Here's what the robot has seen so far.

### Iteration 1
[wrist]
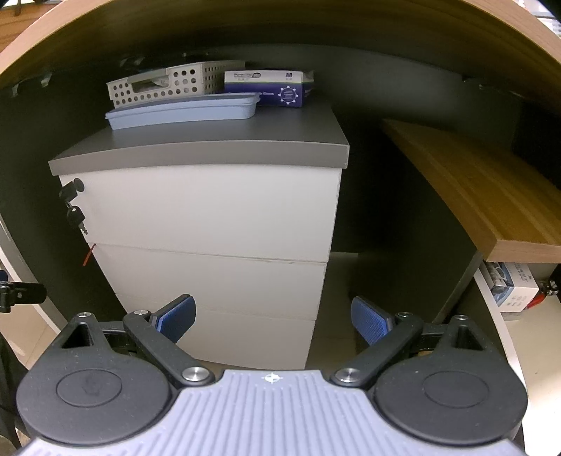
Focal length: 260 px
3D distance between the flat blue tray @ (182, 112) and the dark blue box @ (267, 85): 142 millimetres
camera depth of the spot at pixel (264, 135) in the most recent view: 254 millimetres
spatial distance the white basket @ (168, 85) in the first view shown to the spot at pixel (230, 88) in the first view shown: 110 millimetres

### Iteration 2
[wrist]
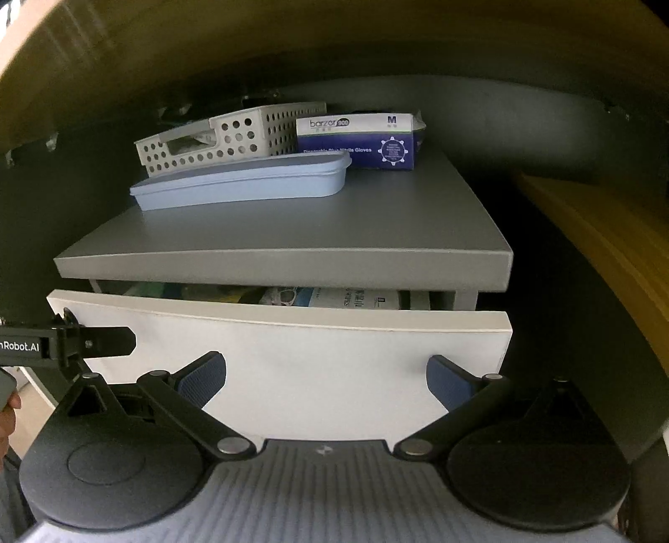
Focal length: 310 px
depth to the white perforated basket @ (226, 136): 320 millimetres
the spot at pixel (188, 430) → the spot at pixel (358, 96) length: 647 millimetres
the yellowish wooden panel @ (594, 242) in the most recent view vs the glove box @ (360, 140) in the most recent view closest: the yellowish wooden panel
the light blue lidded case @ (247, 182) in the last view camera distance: 261 millimetres
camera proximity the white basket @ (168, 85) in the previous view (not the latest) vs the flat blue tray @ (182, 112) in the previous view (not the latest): the flat blue tray
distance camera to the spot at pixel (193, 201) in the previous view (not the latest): 298 millimetres
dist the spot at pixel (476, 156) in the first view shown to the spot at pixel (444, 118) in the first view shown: 392 millimetres
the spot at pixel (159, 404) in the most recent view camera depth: 68 millimetres
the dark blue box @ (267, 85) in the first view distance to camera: 367 millimetres
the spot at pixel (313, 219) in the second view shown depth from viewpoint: 210 millimetres
